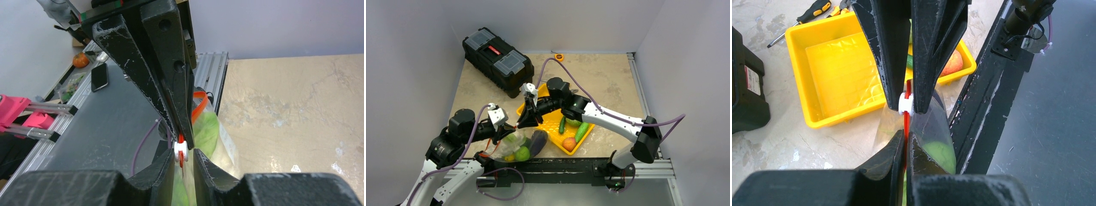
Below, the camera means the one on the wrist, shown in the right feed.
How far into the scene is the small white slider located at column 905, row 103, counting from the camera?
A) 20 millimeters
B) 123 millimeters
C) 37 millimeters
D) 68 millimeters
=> B) 123 millimeters
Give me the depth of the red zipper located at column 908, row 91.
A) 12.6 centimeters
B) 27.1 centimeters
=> A) 12.6 centimeters
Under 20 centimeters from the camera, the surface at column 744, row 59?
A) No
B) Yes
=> A) No
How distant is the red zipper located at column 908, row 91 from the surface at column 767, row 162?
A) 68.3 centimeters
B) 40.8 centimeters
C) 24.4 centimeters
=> B) 40.8 centimeters
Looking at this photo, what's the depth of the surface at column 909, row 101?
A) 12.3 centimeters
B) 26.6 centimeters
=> A) 12.3 centimeters
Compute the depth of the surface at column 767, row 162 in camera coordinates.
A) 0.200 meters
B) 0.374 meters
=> B) 0.374 meters
